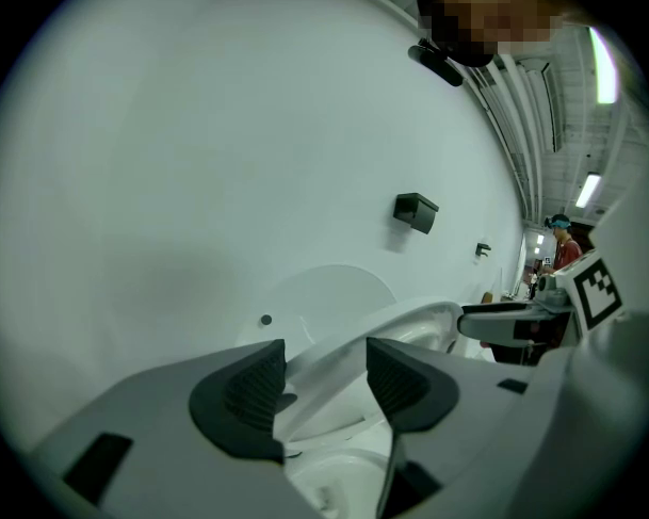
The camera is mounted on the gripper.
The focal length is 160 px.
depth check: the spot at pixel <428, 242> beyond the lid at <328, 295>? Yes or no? yes
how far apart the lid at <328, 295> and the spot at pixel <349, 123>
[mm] 597 millimetres or so.
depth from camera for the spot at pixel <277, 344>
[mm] Around 86 millimetres.
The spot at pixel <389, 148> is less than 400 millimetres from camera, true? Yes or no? no
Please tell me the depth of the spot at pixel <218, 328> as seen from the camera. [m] 0.462 metres from the camera.
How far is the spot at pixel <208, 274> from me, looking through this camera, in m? The spot at pixel <208, 274> sits about 0.423 metres away.
